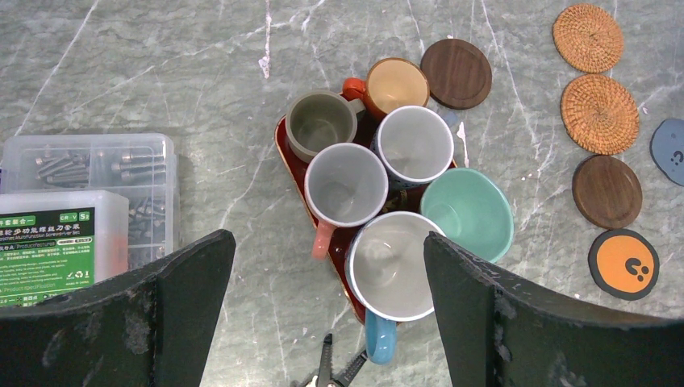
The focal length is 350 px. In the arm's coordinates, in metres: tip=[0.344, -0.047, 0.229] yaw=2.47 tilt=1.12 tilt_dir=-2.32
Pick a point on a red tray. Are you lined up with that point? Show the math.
Red tray: at (402, 201)
Spot straight below the gripper: (303, 258)
Error right in the picture ≈ 0.104 m
Error up in the picture ≈ 0.062 m
Picture right, in the arm's axes = (cos(yaw), sin(yaw)) = (cos(2.47), sin(2.47)) = (-0.783, 0.622)
Picture up, in the arm's axes = (-sin(yaw), cos(yaw)) = (-0.622, -0.783)
Move = error right × picture right + error up × picture up = 0.104 × (-0.783, 0.622) + 0.062 × (-0.622, -0.783) = (-0.120, 0.016) m
Target = tip + move = (0.344, -0.047) + (-0.120, 0.016) = (0.224, -0.031) m
Distance to move = √((-0.120)² + 0.016²) = 0.121 m
Lined up (within 0.02 m)? 0.121 ≥ 0.02, so no
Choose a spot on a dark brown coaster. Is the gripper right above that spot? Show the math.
Dark brown coaster: at (454, 64)
Spot straight below the gripper: (303, 258)
Error right in the picture ≈ 0.172 m
Error up in the picture ≈ 0.230 m
Picture right, in the arm's axes = (cos(yaw), sin(yaw)) = (cos(2.47), sin(2.47)) = (-0.783, 0.622)
Picture up, in the arm's axes = (-sin(yaw), cos(yaw)) = (-0.622, -0.783)
Move = error right × picture right + error up × picture up = 0.172 × (-0.783, 0.622) + 0.230 × (-0.622, -0.783) = (-0.278, -0.073) m
Target = tip + move = (0.344, -0.047) + (-0.278, -0.073) = (0.066, -0.120) m
Distance to move = √((-0.278)² + (-0.073)²) = 0.287 m
Lined up (within 0.02 m)? 0.287 ≥ 0.02, so no
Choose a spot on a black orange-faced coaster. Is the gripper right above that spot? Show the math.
Black orange-faced coaster: at (623, 255)
Spot straight below the gripper: (303, 258)
Error right in the picture ≈ 0.375 m
Error up in the picture ≈ 0.007 m
Picture right, in the arm's axes = (cos(yaw), sin(yaw)) = (cos(2.47), sin(2.47)) = (-0.783, 0.622)
Picture up, in the arm's axes = (-sin(yaw), cos(yaw)) = (-0.622, -0.783)
Move = error right × picture right + error up × picture up = 0.375 × (-0.783, 0.622) + 0.007 × (-0.622, -0.783) = (-0.298, 0.228) m
Target = tip + move = (0.344, -0.047) + (-0.298, 0.228) = (0.046, 0.181) m
Distance to move = √((-0.298)² + 0.228²) = 0.375 m
Lined up (within 0.02 m)? 0.375 ≥ 0.02, so no
